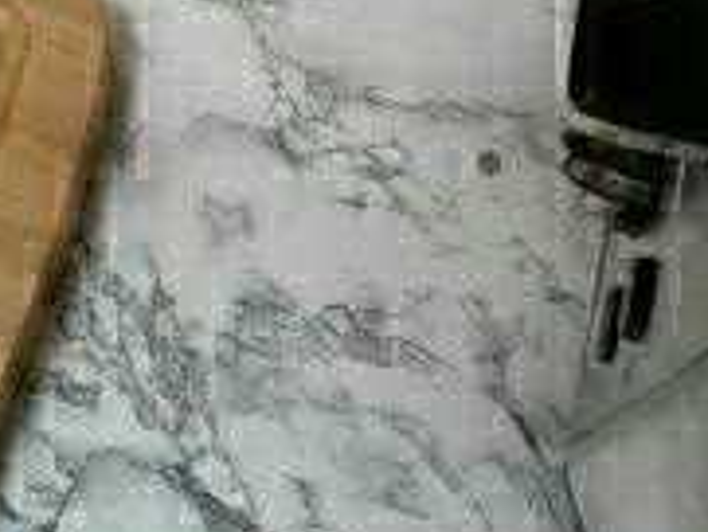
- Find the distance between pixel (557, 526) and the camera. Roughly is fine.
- It's roughly 26 cm from the lens.
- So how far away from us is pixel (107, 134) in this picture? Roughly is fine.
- The depth is 28 cm.
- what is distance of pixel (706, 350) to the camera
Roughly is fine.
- Depth: 18 cm.
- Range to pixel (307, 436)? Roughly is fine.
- Roughly 26 cm.
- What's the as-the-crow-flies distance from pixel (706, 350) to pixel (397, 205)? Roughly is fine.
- Best guess: 12 cm.
